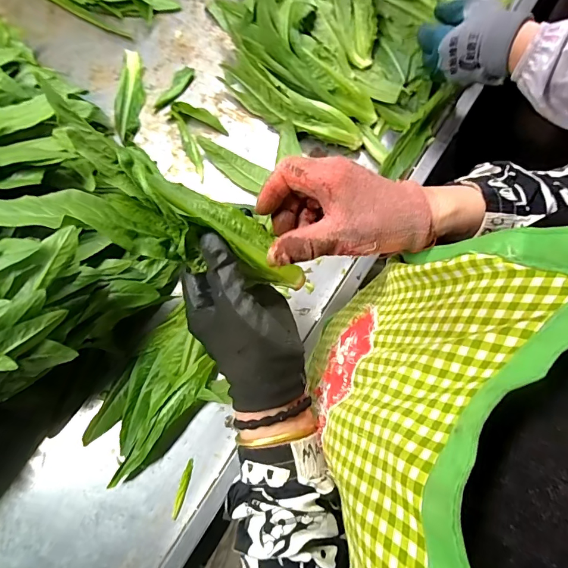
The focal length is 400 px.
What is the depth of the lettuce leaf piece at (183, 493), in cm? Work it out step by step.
Edges: (191, 458), (173, 520)
Actual span ≈ 7.4 cm
Span in pixels = √((191 - 173)² + (520 - 458)²) = 65 px
Depth = focal length · actual span / span in pixels = 400 · 7.4 / 65 = 45.5 cm
